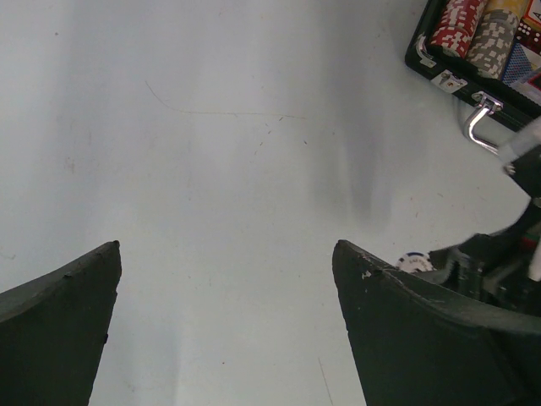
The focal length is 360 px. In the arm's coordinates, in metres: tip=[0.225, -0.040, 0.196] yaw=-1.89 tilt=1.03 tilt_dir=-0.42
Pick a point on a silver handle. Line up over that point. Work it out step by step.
Silver handle: at (489, 106)
Going straight down, the gripper lands at: (194, 254)
Error right in the image ≈ 0.309 m
Error up in the image ≈ 0.153 m
Image right, in the arm's axes = (cos(yaw), sin(yaw)) = (cos(-1.89), sin(-1.89)) = (-0.314, -0.949)
Image up, in the arm's axes = (-sin(yaw), cos(yaw)) = (0.949, -0.314)
Move = error right × image right + error up × image up = 0.309 × (-0.314, -0.949) + 0.153 × (0.949, -0.314) = (0.048, -0.341) m
New position = tip + move = (0.225, -0.040) + (0.048, -0.341) = (0.273, -0.381) m
Length of the move = √(0.048² + (-0.341)²) = 0.344 m
Lined up before moving (within 0.02 m)? 0.344 ≥ 0.02, so no
